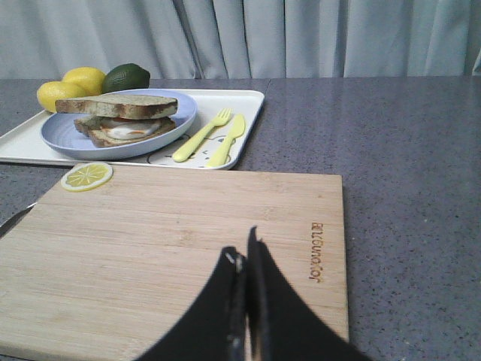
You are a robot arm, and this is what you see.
Question: Please tell me whether the sandwich or the wooden cutting board is farther from the camera.
Answer: sandwich

Question: For my lab report, what is the width of the dark avocado, in inches? Number only.
Answer: 1.8

Question: how far the wooden cutting board @ [173, 225] from the yellow fork @ [201, 135]
Use inches. Number only.
Answer: 7.8

